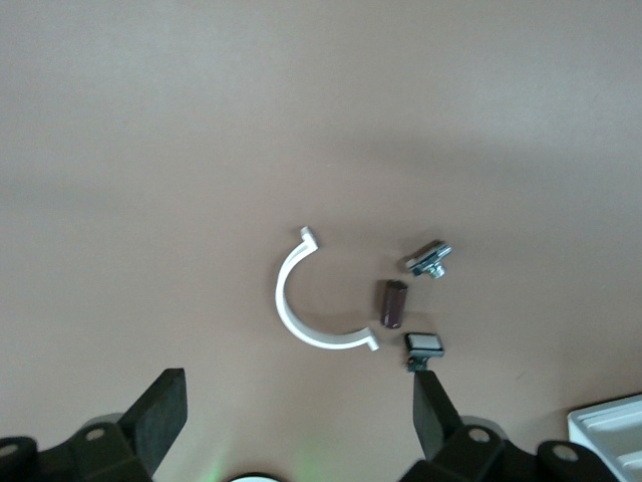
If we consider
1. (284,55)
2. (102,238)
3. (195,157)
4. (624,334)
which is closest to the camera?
(284,55)

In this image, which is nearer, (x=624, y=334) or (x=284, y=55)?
(x=284, y=55)

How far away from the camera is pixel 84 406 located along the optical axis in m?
0.586

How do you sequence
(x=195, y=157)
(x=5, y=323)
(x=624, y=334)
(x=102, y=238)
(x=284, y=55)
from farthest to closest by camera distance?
1. (x=624, y=334)
2. (x=5, y=323)
3. (x=102, y=238)
4. (x=195, y=157)
5. (x=284, y=55)

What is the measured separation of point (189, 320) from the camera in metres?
0.540

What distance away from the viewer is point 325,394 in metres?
0.595

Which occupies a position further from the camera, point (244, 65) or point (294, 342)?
point (294, 342)

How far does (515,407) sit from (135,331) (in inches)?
23.37

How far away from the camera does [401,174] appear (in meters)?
0.480

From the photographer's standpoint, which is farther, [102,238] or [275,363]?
[275,363]

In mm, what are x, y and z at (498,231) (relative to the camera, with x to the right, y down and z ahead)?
(230, -18, 512)

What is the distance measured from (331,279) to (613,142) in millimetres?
391

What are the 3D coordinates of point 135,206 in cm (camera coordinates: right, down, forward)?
(-23.3, -4.8, 48.0)

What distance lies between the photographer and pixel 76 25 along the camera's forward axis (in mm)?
408

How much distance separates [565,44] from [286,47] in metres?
0.314

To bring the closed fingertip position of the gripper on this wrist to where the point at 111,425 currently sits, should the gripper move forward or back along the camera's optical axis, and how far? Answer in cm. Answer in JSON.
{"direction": "back", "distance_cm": 5.4}

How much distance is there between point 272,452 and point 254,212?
407 mm

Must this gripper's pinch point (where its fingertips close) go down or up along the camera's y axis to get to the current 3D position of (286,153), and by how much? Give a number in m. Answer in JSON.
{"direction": "up", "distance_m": 0.172}

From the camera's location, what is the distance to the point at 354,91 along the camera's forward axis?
0.443 metres

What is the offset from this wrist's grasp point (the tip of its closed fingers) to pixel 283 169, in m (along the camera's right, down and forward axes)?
(-0.039, -0.154, 0.307)

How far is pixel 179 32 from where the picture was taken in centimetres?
41.4

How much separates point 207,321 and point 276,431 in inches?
8.75

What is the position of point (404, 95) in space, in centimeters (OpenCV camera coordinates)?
(9.3, -17.2, 44.7)

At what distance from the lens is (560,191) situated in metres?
0.495

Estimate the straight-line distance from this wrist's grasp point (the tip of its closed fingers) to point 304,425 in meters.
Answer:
0.504

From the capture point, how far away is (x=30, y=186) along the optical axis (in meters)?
0.465

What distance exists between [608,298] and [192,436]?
2.177 feet
